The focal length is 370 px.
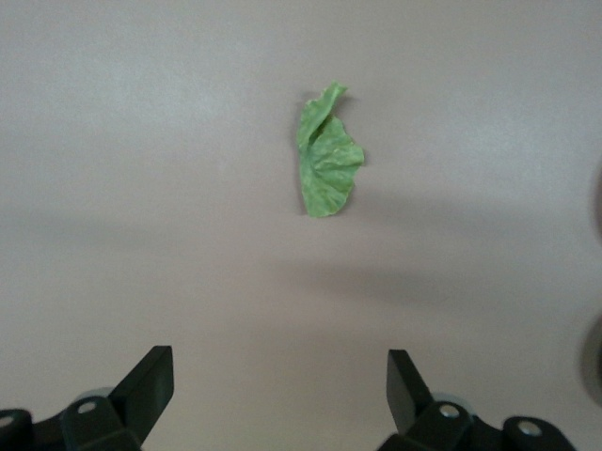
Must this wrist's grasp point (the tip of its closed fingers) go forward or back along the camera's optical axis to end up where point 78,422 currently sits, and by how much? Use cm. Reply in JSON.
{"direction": "back", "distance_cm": 6.6}

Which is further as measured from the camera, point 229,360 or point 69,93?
point 229,360

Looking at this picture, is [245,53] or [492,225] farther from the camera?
[492,225]

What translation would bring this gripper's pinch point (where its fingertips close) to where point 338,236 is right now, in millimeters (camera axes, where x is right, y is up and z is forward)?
(51, 54, 268)

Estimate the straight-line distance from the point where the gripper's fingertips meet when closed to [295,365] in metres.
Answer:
0.33

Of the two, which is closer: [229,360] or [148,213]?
[148,213]

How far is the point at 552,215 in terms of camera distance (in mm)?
434

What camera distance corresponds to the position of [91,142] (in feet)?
1.31

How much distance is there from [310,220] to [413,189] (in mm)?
124

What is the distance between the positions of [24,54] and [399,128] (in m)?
0.40

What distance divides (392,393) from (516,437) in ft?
0.18

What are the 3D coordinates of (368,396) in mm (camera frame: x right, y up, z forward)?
(85, -222, 483)

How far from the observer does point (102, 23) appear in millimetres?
372

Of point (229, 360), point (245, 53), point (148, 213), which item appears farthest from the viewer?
point (229, 360)

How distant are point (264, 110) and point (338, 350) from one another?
30.6 cm

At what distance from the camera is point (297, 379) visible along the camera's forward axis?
474mm

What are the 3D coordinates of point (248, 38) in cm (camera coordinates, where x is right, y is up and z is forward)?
(-5.8, 20.1, 38.0)

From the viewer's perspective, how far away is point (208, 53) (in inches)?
15.04

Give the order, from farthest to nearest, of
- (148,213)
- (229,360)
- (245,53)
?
(229,360)
(148,213)
(245,53)

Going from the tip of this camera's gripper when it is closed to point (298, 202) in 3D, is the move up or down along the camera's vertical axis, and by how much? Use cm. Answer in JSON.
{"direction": "up", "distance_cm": 9.4}

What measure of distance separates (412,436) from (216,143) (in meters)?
0.37

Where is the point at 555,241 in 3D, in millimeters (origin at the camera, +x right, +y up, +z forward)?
(307, -15, 442)

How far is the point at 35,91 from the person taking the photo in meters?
0.39

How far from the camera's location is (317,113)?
0.39 meters

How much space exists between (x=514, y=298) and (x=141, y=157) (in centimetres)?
48.1

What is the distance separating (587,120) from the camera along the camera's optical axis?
410 millimetres

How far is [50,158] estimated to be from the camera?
0.40 metres
